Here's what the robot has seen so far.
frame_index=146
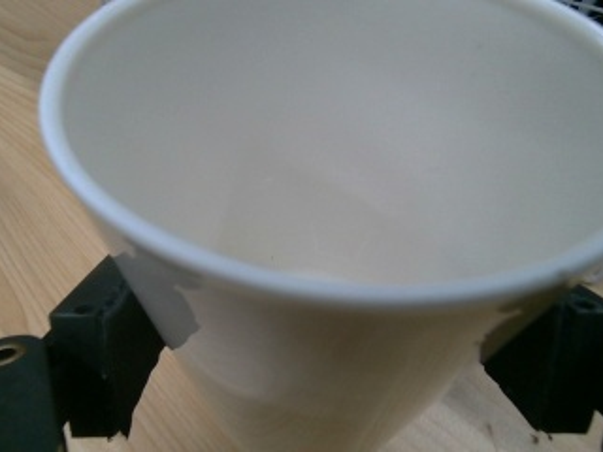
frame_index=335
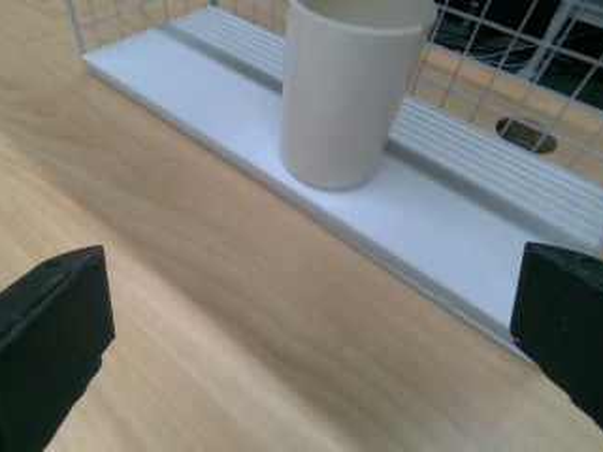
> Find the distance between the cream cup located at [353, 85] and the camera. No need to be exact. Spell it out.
Twenty centimetres
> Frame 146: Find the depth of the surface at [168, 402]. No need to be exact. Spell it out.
Fifteen centimetres
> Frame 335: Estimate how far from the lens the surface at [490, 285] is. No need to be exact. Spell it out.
Twenty-three centimetres
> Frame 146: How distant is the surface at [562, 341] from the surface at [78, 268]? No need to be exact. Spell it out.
Nineteen centimetres
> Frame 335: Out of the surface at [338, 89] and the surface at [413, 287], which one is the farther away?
The surface at [413, 287]
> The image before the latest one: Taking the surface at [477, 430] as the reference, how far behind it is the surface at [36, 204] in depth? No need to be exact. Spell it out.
Five centimetres
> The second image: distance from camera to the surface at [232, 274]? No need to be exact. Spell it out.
Twenty-three centimetres
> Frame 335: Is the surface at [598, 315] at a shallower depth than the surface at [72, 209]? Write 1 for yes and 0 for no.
1
